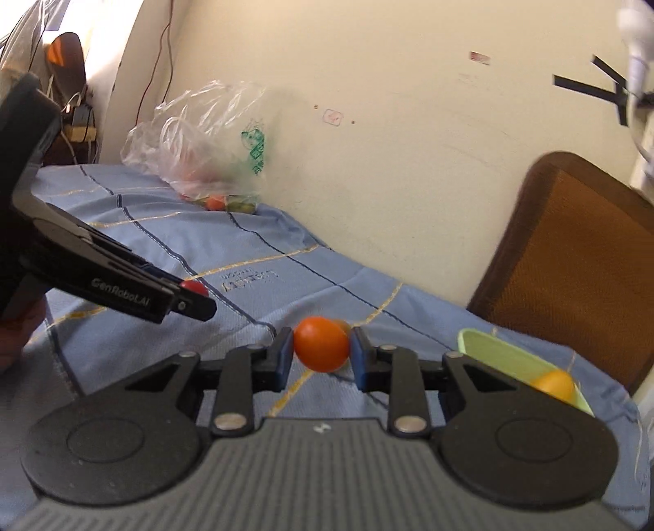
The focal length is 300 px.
<question>When you look at this picture and think about how far things are from the camera, which would you say is nearer, the spot at pixel (183, 369) or the spot at pixel (276, 357)?</question>
<answer>spot at pixel (183, 369)</answer>
<question>Please identify which of the spot at pixel (374, 197) and the spot at pixel (194, 233) is nearest the camera.</question>
<answer>spot at pixel (194, 233)</answer>
<question>Of the spot at pixel (243, 343) and the spot at pixel (60, 274), which one is farther from the camera?</question>
<answer>spot at pixel (243, 343)</answer>
<question>Any idea how far the spot at pixel (446, 60) is from the spot at pixel (183, 369)? Measure in inches. Just the number.</question>
<answer>19.1</answer>
